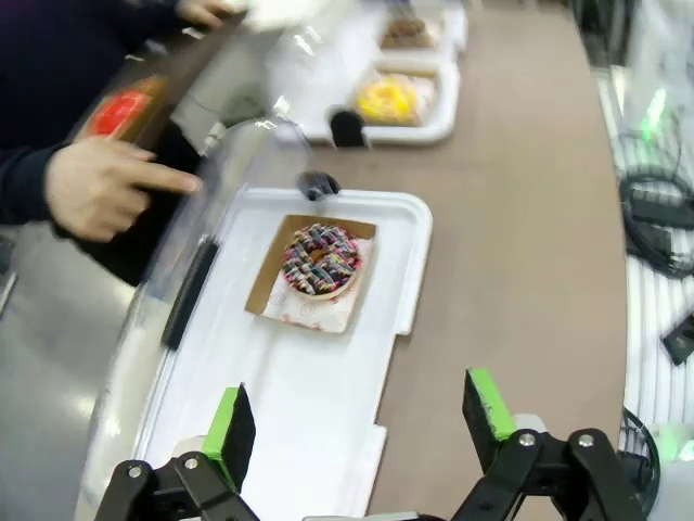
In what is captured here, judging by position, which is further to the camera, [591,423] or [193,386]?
[193,386]

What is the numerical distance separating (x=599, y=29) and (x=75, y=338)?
3435 millimetres

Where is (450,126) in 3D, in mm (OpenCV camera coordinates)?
(161, -213, 563)

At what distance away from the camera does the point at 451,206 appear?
1.625 ft

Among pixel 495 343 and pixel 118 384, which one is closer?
pixel 118 384

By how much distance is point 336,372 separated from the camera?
42.4 centimetres

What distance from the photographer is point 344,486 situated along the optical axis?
0.360 meters

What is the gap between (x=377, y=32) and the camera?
70.0 centimetres

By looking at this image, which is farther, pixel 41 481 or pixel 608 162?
pixel 41 481

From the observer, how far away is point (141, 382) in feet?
0.900

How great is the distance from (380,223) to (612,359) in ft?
1.078

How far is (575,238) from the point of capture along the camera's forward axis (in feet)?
1.411

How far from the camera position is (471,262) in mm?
452

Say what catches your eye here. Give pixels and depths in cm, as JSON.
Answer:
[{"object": "sprinkled chocolate donut", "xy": [322, 257], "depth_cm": 45.6}]

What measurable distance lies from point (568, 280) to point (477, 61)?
0.455 m

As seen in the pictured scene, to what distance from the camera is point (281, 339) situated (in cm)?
46.0

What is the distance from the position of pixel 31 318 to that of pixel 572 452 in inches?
113.70

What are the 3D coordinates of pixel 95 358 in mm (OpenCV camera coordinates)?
(-1293, 484, 1707)
